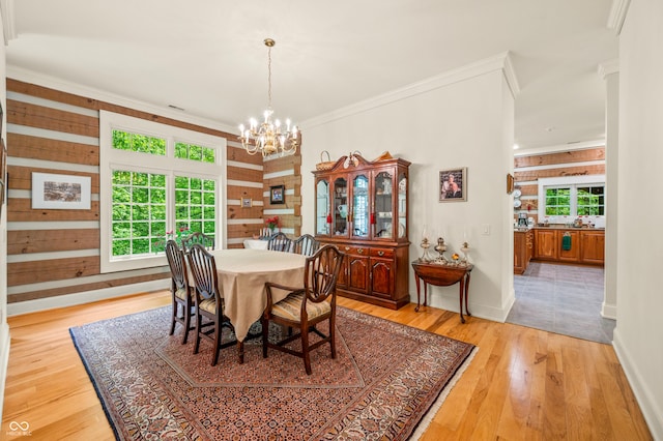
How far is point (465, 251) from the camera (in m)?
3.59
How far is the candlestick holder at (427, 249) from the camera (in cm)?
383.4
